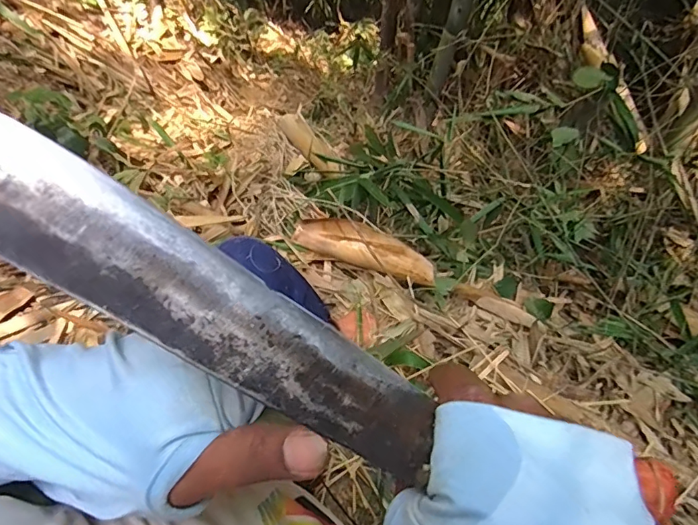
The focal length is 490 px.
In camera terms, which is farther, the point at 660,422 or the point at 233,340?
the point at 660,422

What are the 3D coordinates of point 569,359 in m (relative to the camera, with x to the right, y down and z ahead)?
(0.549, 0.241, 1.210)

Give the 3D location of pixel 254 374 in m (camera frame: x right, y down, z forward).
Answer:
(-0.033, 0.039, 0.171)

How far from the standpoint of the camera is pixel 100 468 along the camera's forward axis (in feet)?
0.616

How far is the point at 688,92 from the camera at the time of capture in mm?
1618

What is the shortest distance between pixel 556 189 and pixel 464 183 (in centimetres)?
40.4

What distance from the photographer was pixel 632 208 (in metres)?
1.519

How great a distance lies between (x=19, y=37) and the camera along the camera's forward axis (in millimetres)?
2043

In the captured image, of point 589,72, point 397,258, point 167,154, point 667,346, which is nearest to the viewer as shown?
point 397,258

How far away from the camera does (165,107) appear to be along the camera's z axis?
8.040 feet

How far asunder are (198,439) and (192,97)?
8.926 ft

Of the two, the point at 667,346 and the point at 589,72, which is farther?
the point at 589,72

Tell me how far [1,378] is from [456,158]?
6.405ft

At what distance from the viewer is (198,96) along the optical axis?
2.675 m

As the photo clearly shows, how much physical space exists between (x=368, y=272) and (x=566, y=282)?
896 millimetres

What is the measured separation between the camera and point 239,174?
1573mm

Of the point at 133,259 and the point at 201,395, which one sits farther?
the point at 201,395

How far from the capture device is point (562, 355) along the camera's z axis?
1212 mm

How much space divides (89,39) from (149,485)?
271.1 cm

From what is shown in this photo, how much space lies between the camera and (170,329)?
162 mm

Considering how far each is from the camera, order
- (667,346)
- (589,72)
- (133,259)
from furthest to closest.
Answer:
(589,72) > (667,346) > (133,259)

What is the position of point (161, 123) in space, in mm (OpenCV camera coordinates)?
(-902, -671, 2345)

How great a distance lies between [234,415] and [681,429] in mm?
1783
